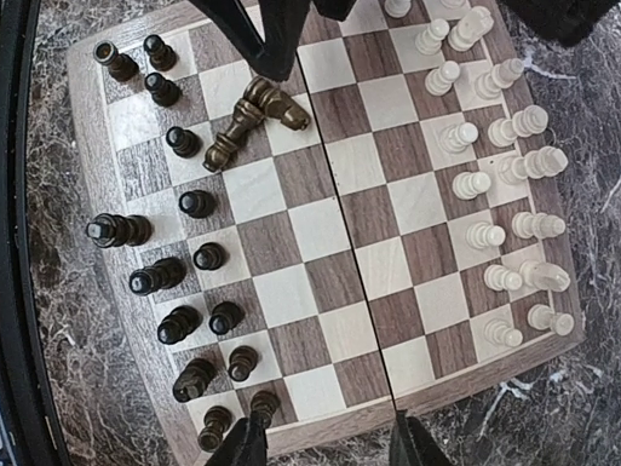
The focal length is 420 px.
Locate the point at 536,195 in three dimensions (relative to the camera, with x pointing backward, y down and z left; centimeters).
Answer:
(-23.7, -2.4, -14.4)

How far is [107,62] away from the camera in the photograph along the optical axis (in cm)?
19.5

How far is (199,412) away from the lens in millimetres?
230

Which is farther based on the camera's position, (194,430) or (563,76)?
(563,76)

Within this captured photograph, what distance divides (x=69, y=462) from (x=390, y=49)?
372 mm

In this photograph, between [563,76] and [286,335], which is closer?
[286,335]

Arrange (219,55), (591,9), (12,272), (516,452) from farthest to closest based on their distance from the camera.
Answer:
(516,452)
(12,272)
(219,55)
(591,9)

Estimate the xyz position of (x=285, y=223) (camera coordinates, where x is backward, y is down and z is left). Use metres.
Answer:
(-0.229, -0.005, 0.014)

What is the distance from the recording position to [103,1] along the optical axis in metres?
0.24

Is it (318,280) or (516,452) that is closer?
(318,280)

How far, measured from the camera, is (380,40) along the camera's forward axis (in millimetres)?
229

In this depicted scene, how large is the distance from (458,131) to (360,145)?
0.06 meters

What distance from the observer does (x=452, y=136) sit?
0.719 ft

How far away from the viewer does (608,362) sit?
0.27m

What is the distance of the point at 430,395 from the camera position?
235 millimetres

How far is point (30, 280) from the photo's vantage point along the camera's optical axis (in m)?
0.25

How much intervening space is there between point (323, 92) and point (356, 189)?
0.06m

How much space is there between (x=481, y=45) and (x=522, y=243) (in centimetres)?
13.0

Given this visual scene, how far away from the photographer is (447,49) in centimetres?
23.2

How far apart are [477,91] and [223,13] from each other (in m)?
0.16

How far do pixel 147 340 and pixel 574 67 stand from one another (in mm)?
362

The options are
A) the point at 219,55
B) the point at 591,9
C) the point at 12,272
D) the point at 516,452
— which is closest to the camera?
the point at 591,9

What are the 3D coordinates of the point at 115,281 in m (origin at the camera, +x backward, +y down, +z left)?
(-0.226, 0.029, 0.115)
